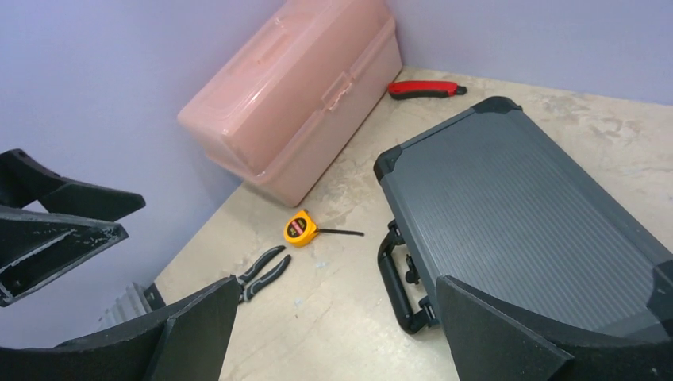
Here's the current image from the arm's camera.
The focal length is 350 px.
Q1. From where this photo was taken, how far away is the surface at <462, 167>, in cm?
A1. 42.9 cm

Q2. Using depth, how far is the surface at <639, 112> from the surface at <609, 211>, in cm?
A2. 24.7 cm

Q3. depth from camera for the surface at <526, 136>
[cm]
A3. 41.4 cm

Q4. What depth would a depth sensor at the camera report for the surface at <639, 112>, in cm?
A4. 47.1 cm

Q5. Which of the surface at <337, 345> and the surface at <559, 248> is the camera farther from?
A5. The surface at <337, 345>

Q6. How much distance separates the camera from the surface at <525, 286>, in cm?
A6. 32.2 cm

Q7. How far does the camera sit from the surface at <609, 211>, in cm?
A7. 32.8 cm

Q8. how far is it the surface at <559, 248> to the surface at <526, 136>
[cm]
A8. 15.0 cm

